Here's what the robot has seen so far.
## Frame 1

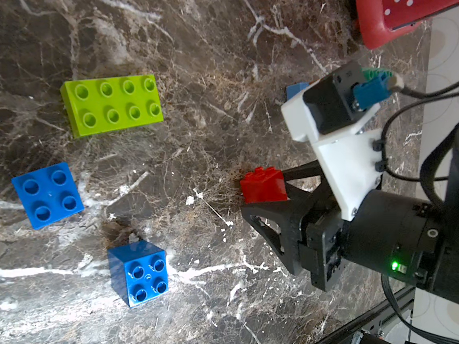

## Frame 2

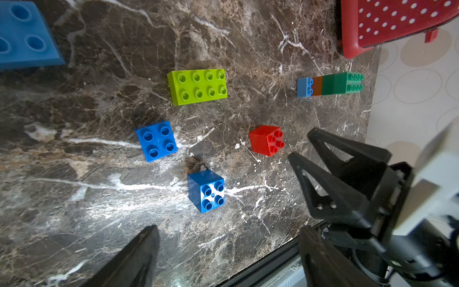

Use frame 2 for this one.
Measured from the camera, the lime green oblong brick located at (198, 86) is 176 millimeters away.
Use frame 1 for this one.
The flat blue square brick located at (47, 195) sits 168 millimeters from the camera.
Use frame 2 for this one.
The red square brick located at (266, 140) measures 49 millimeters across.
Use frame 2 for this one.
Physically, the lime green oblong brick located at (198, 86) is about 66 millimeters in length.
